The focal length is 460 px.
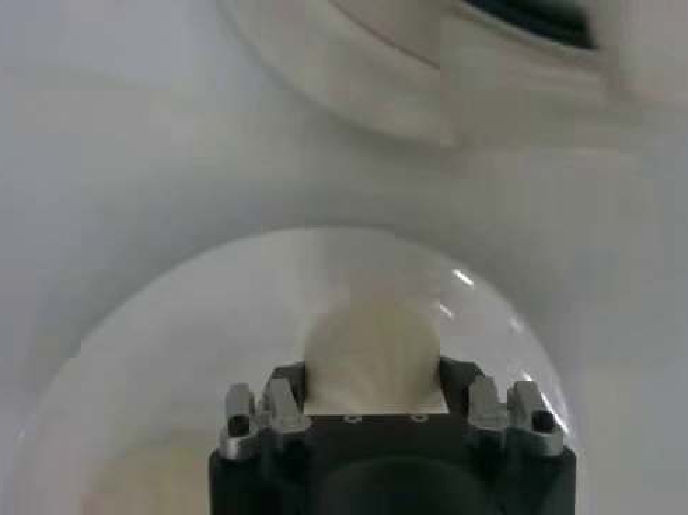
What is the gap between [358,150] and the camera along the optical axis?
0.279 m

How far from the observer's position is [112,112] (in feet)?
0.814

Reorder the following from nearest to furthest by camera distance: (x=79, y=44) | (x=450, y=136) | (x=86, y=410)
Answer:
(x=86, y=410)
(x=79, y=44)
(x=450, y=136)

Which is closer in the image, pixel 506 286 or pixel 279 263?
pixel 279 263

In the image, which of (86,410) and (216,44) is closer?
(86,410)

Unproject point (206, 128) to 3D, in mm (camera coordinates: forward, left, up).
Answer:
(259, 76, 72)

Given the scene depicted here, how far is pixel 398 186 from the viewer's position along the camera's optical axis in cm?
28.4

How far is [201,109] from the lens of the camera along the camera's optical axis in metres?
0.259

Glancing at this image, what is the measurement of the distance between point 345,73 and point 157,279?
0.517ft

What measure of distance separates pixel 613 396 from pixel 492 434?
0.715 ft

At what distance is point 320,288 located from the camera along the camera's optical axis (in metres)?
0.252

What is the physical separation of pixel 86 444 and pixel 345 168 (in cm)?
19.9

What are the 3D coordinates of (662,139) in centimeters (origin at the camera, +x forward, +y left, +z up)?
(33.3, -23.4, 8.7)

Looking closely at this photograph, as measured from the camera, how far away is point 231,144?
0.858ft

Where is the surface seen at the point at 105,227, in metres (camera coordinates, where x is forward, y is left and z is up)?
(0.245, 0.125, 0.016)

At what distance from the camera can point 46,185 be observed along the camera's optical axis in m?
0.240

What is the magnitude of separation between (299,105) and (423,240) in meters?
0.110

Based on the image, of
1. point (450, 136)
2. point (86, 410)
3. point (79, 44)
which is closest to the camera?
point (86, 410)

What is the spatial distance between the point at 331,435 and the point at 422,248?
13.1 centimetres

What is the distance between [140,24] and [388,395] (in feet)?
0.771

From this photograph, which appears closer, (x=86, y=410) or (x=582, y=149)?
(x=86, y=410)

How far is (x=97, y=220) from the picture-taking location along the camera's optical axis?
0.802 feet

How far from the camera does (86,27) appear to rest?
0.247 meters
